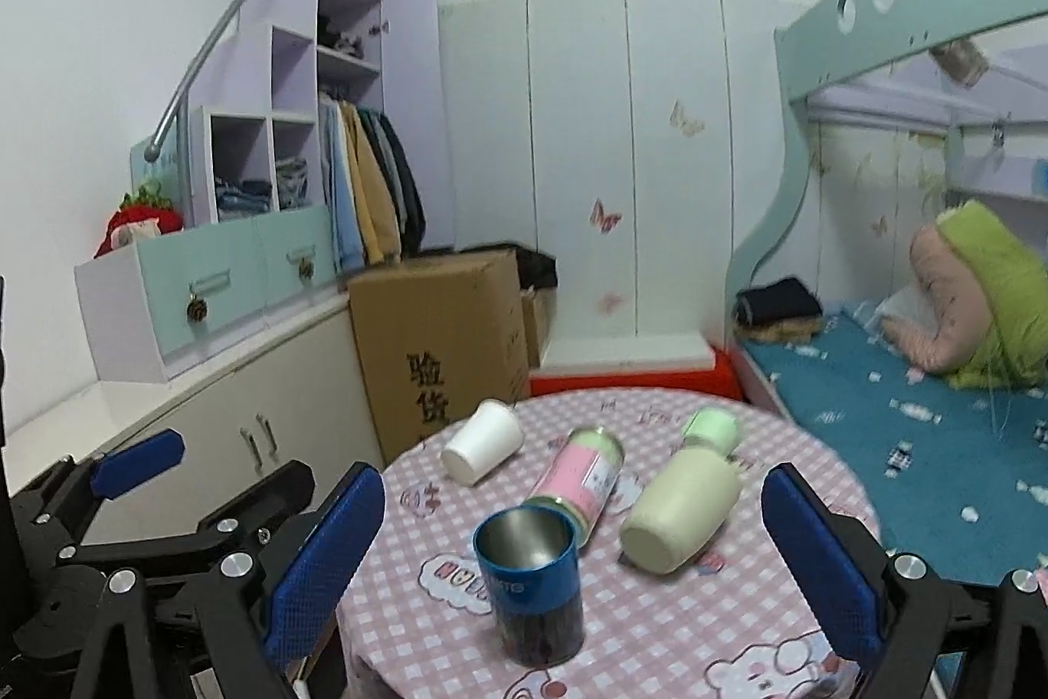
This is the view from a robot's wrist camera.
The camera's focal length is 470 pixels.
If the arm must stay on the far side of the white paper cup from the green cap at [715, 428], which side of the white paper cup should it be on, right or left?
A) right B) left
B
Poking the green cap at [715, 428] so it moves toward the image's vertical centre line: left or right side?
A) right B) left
A
